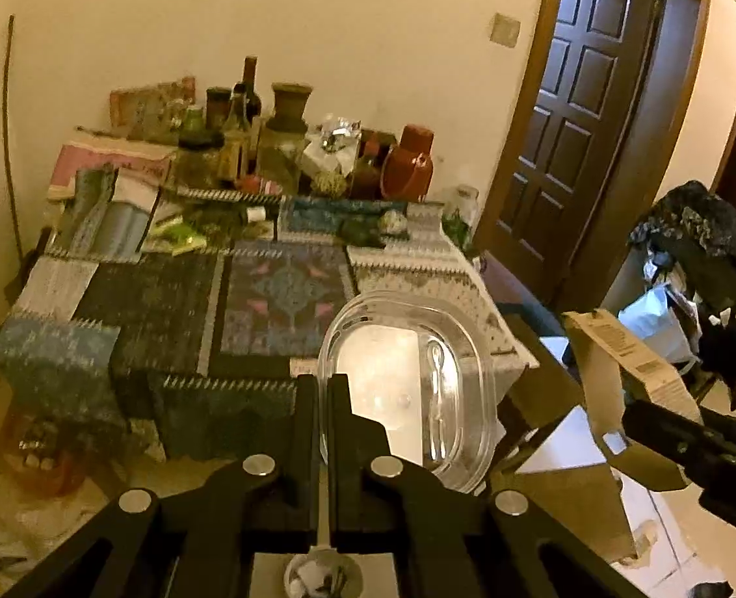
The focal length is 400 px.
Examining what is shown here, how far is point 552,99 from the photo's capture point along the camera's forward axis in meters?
1.730

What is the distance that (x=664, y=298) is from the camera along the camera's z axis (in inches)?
46.75

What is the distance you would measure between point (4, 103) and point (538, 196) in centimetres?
231.7

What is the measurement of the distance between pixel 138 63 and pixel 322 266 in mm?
740

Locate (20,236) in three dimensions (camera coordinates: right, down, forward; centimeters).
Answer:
(-107.4, -19.0, 88.8)

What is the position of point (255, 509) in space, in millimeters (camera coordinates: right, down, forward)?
(-22, 44, 72)

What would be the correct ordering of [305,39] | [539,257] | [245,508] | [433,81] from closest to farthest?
[245,508] < [305,39] < [433,81] < [539,257]

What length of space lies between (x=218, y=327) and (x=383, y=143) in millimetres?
525

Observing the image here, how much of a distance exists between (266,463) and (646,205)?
1.860m

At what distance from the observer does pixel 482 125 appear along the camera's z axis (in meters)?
1.079

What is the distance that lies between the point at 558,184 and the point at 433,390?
2023mm

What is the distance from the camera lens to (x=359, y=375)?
0.482 feet

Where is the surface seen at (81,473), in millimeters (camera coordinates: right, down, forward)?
(-743, 478, 787)

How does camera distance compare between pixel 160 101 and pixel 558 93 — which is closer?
pixel 160 101

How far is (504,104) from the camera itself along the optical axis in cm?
104.5

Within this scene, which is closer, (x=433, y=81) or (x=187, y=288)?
(x=187, y=288)

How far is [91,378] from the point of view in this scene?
1.277ft

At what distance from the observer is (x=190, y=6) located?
0.702m

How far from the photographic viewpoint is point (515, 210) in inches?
84.09

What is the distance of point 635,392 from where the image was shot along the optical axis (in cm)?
15.8

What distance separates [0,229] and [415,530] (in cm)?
128.9

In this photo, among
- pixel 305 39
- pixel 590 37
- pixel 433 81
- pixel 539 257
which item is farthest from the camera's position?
pixel 539 257

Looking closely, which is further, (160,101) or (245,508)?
(160,101)
